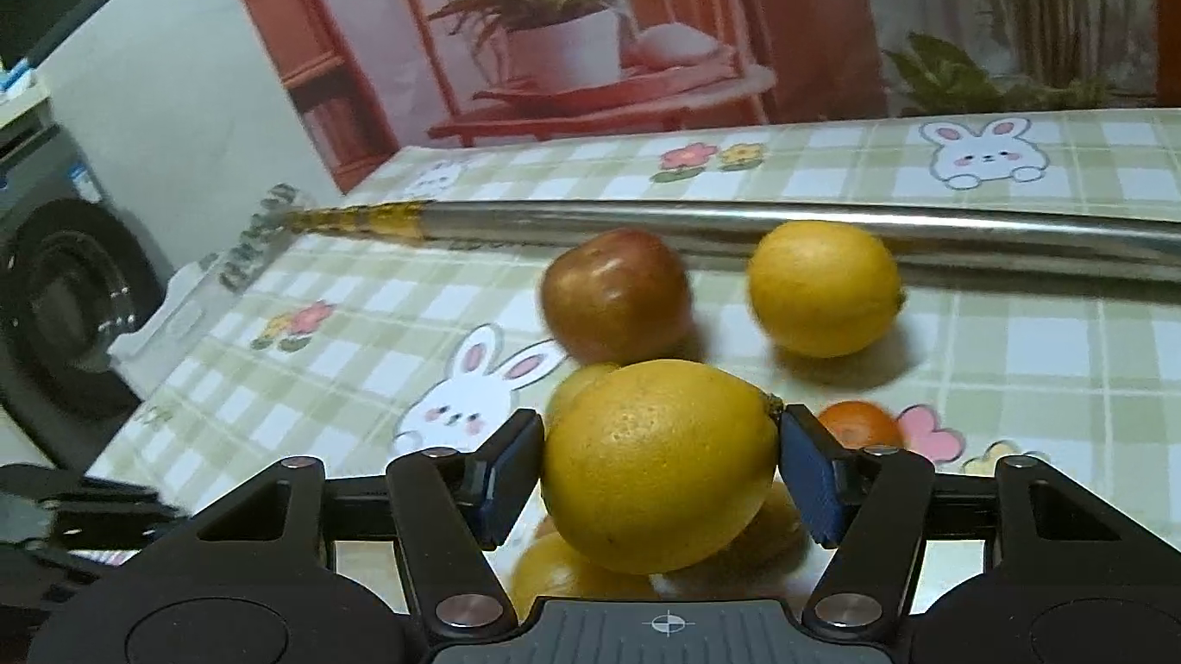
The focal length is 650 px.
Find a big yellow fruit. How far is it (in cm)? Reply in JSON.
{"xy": [658, 464], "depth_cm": 12.0}
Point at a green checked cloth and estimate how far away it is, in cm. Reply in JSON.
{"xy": [1123, 401], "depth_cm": 19.1}
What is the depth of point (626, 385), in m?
0.13
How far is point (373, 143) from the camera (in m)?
0.87
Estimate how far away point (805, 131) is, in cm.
43.2
